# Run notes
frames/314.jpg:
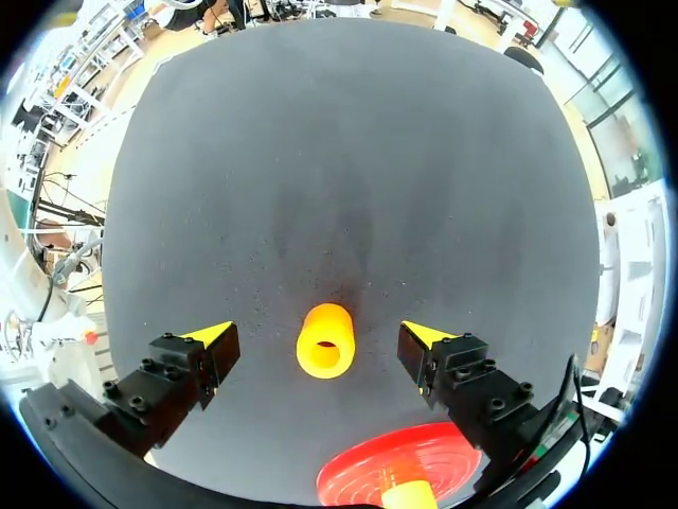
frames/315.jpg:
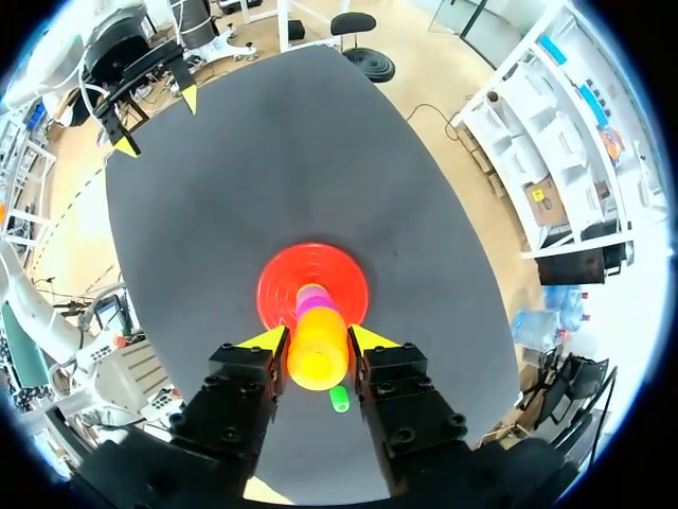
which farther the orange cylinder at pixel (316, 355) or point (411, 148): point (411, 148)
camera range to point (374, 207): 373 millimetres
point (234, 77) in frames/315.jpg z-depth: 388 millimetres
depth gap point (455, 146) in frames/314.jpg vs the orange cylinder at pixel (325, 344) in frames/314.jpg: 51 millimetres
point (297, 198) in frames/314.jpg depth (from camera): 154 millimetres
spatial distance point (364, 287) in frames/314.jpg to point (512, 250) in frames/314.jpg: 134 millimetres
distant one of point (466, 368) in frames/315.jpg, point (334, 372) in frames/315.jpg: point (466, 368) in frames/315.jpg
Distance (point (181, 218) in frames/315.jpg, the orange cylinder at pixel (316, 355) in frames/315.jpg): 379 millimetres
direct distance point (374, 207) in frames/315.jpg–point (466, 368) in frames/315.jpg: 383 millimetres
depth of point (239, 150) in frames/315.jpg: 367 millimetres
